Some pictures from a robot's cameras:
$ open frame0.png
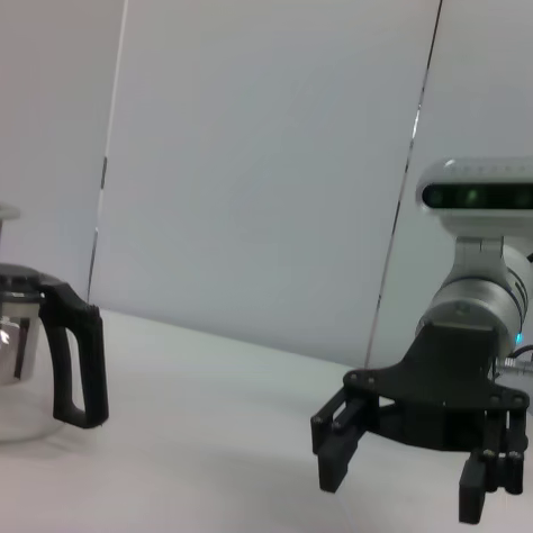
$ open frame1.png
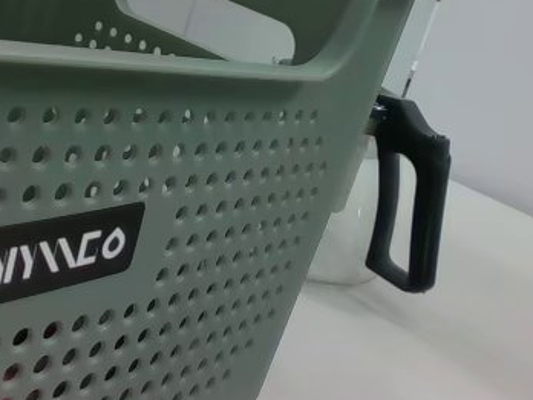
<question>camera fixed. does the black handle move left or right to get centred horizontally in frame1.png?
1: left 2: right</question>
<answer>1</answer>
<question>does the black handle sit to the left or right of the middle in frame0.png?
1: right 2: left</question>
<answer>2</answer>
